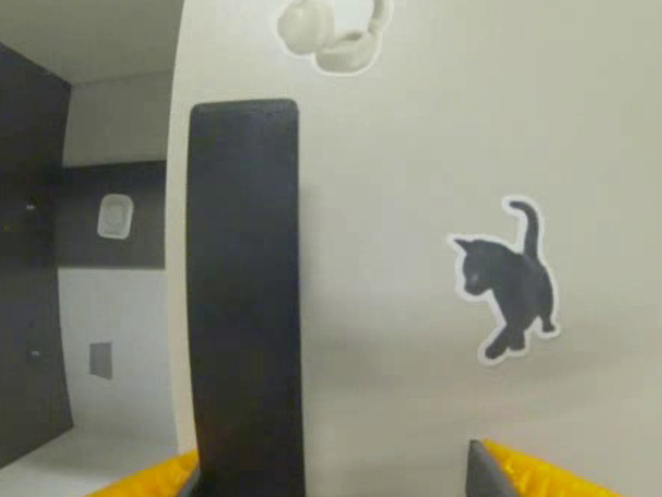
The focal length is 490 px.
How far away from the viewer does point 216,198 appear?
0.125 meters

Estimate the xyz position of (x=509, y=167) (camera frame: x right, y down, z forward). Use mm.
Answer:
(60, -31, 151)

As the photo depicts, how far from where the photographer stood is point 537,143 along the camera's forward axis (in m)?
0.151

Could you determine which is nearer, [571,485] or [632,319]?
[571,485]

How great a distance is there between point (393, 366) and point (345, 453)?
0.124ft

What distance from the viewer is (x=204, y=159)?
0.409 ft

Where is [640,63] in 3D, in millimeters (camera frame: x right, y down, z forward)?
(126, -87, 151)

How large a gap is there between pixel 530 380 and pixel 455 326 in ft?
0.116

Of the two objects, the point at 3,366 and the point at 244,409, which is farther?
the point at 3,366

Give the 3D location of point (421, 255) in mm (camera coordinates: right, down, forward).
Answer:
(29, 2, 150)

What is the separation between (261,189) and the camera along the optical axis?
12.5 cm

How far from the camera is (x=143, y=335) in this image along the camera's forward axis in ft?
1.468

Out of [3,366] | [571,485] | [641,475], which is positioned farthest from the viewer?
[3,366]

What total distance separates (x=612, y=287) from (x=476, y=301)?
0.173 feet

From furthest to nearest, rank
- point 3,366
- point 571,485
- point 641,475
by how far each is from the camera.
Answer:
point 3,366 → point 641,475 → point 571,485

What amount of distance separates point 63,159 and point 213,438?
45.5 cm

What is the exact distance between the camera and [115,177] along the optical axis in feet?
1.499

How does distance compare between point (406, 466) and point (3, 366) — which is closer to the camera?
point (406, 466)

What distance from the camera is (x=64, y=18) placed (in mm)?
312

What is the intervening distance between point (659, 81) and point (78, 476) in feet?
1.693

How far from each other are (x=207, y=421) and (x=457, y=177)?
11.5cm

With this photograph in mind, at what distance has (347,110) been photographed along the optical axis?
0.501 ft

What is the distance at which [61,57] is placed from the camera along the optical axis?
0.384 metres
